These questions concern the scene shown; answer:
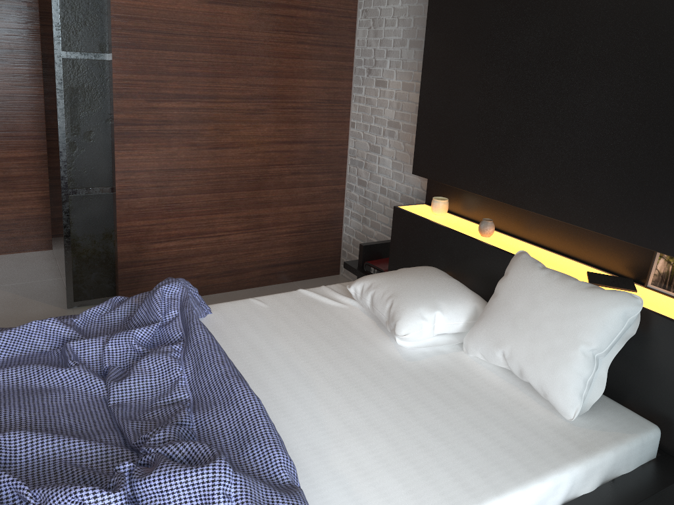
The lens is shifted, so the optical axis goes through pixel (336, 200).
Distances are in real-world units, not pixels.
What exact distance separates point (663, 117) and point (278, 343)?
5.15 feet

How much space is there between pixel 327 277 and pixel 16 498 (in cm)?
297

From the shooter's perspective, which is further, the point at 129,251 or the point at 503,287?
the point at 129,251

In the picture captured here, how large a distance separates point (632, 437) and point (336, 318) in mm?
1158

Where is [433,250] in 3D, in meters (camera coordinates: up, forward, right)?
(-0.24, 2.82, 0.47)

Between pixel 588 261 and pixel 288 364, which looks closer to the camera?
pixel 288 364

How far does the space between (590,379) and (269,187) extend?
7.68ft

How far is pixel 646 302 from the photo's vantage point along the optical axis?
1974mm

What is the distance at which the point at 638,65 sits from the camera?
1989 mm

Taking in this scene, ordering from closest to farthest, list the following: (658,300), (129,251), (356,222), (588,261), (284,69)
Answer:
(658,300)
(588,261)
(129,251)
(284,69)
(356,222)

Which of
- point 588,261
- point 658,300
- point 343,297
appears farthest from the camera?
point 343,297

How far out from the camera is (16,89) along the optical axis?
3.95 meters

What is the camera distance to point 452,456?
1.64m

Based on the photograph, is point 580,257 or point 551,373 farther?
point 580,257

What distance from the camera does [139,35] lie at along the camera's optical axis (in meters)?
3.12

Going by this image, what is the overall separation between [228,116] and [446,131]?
53.4 inches

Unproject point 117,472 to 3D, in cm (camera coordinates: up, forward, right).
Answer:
(-59, 126, -47)

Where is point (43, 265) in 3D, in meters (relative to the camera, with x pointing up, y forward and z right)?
(-0.45, 3.99, -2.02)

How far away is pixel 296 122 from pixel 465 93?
133 centimetres

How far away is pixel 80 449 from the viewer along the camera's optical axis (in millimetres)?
1408

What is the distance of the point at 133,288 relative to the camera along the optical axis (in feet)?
11.3

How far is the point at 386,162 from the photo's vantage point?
3.60 metres

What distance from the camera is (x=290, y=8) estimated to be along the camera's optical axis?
3.52 meters
